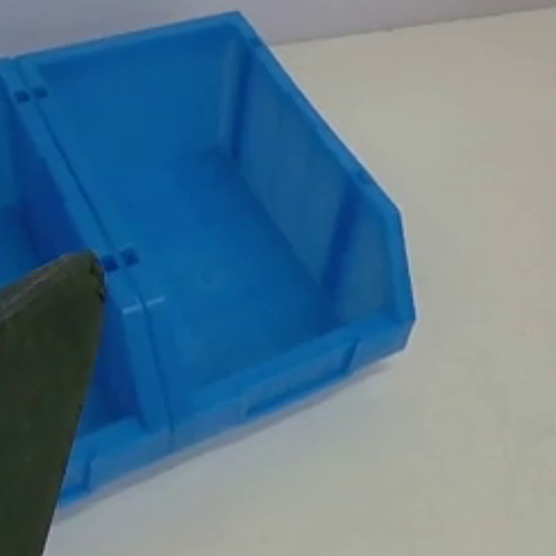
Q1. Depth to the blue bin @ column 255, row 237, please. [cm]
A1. 60.4

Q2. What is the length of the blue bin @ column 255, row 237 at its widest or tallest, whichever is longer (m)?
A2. 0.246

